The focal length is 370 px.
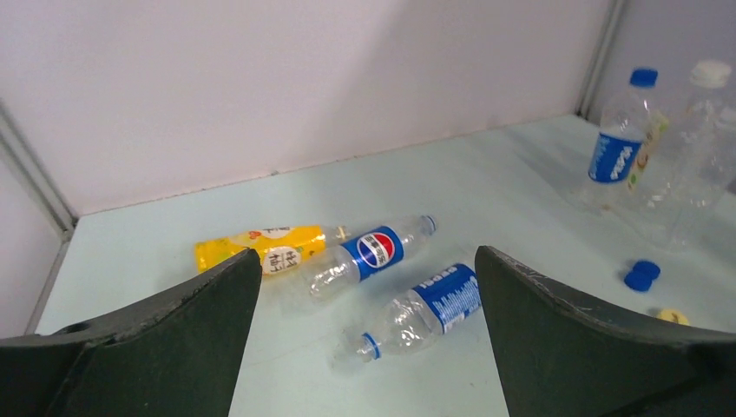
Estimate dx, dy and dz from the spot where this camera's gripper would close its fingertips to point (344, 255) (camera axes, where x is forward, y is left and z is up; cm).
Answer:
(34.2, 3.2, -4.3)

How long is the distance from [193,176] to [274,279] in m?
0.32

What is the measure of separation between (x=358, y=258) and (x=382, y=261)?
0.04m

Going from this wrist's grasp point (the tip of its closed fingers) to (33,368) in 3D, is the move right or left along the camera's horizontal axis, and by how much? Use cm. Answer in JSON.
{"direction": "left", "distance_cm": 4.3}

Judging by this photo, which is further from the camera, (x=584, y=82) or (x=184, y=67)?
(x=584, y=82)

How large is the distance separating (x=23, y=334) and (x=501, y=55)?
94.5cm

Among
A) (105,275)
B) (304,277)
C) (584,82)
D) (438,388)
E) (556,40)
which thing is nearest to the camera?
(438,388)

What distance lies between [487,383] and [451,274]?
0.12 m

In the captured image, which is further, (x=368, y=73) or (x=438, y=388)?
(x=368, y=73)

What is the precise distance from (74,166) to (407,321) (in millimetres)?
616

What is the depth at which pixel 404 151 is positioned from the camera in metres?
0.81

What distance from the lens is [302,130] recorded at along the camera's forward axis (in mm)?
739

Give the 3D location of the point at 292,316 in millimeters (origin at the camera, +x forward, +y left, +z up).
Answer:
(480, 100, -138)

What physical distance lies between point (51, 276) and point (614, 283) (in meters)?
0.82

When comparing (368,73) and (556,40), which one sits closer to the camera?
(368,73)

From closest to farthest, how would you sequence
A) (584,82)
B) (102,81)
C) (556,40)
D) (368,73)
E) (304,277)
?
(304,277)
(102,81)
(368,73)
(556,40)
(584,82)

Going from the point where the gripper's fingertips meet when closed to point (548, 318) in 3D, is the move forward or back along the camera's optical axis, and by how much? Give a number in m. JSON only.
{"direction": "back", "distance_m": 0.066}

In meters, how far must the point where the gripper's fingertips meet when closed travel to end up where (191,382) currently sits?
0.07

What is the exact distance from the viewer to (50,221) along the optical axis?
0.63 m

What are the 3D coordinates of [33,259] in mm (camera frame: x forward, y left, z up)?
(561, 512, -76)

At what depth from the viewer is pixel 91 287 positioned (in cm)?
52.5

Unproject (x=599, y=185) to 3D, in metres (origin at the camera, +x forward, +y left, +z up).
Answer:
(0.619, -0.382, 0.040)

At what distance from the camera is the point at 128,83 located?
23.27 inches

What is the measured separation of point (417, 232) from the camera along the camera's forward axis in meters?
0.55

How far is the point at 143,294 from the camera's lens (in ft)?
1.69

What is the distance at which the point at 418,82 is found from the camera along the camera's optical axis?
0.77m

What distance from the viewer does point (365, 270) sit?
49.2 centimetres
